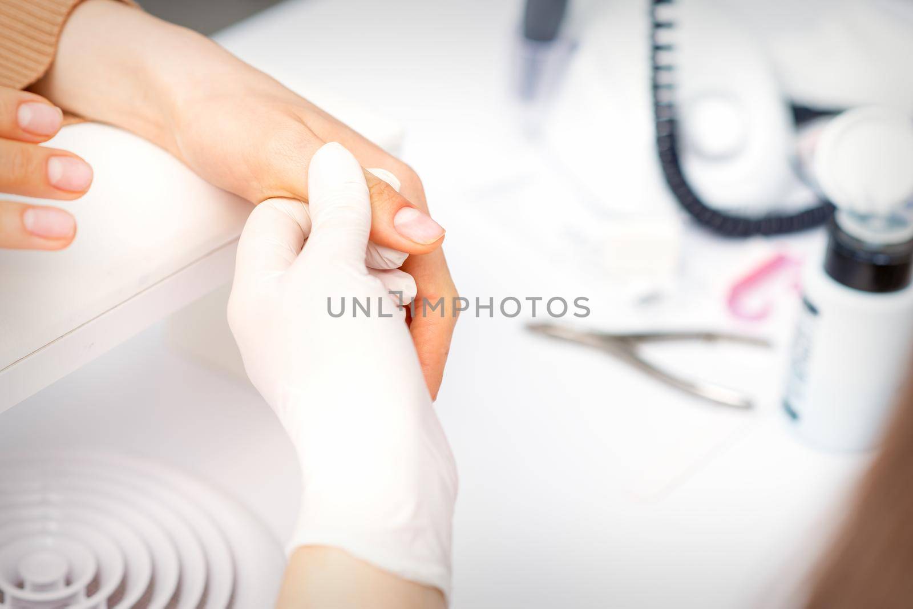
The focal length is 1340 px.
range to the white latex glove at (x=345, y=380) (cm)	57.3
